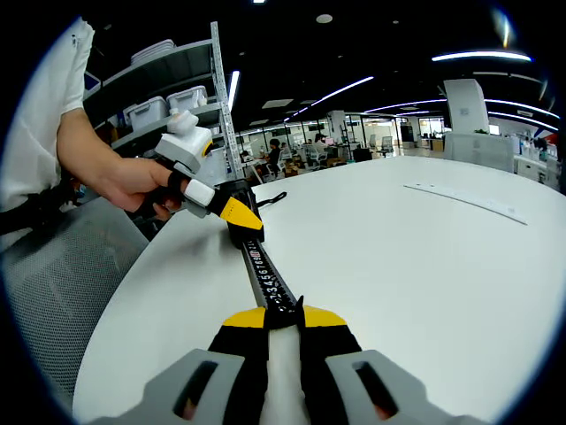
Q: For this image, is the camera closer to the surface at (173, 282) or not, when compared with the surface at (318, 101)?
A: yes
Q: Judging from the image, how far is the surface at (242, 299) from the surface at (318, 101)? In cm, please. Reply in plain English.
A: About 591.4 cm apart.
Q: closer one? the surface at (186, 99) / the surface at (335, 209)
Reply in plain English.
A: Should be the surface at (335, 209).
Q: How much further from the camera does the surface at (202, 214) appear to be than the surface at (408, 245)? In cm, please. Reply in plain English.
A: Close to 5.4 cm.
Q: Report the depth value at the surface at (242, 299). In cm, please. Reply in plain English.
A: 15.0 cm from the camera.
Q: Estimate how far the surface at (202, 214) lies from the surface at (186, 99) in the physical scene. In cm, please. Reply in plain English.
A: Around 128.6 cm, point to point.
Q: Estimate the real-world distance between the surface at (335, 209) and the surface at (173, 282). In cm, please. Reply in plain English.
A: It comes to 26.6 cm.
